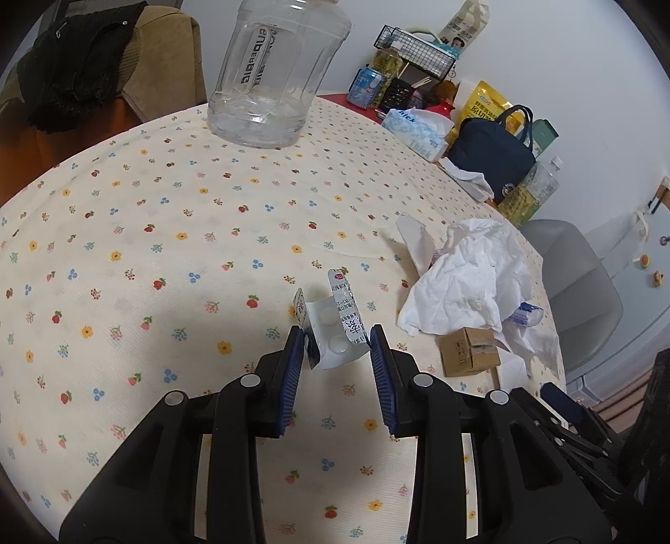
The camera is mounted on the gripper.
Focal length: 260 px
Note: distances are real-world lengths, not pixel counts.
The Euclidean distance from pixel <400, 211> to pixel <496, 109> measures 26 inches.
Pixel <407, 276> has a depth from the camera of 8 inches.
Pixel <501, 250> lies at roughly 8 inches from the camera.
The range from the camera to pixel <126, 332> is 4 inches.
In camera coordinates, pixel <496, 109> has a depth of 22 inches.
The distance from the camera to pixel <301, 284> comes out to 6 inches.
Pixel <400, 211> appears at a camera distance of 11 inches.
